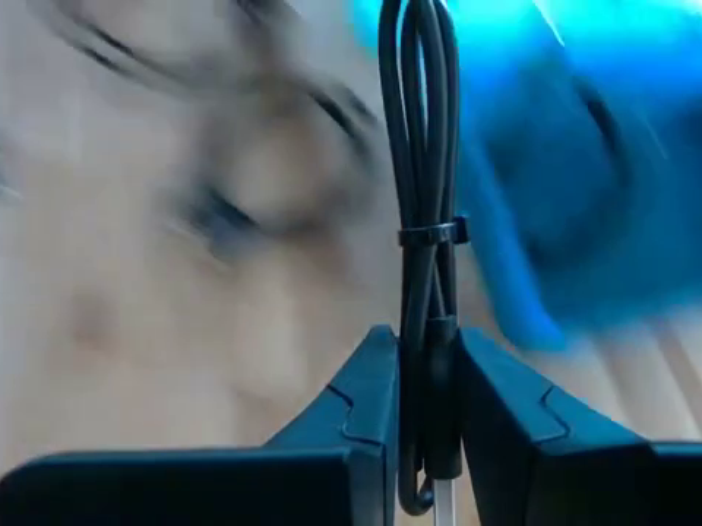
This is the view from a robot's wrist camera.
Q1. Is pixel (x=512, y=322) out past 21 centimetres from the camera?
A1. yes

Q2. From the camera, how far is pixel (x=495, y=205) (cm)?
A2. 25.2

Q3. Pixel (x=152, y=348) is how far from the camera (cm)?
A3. 27.3

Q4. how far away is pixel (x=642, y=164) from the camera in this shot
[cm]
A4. 34.5

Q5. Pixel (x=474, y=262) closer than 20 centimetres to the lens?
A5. no

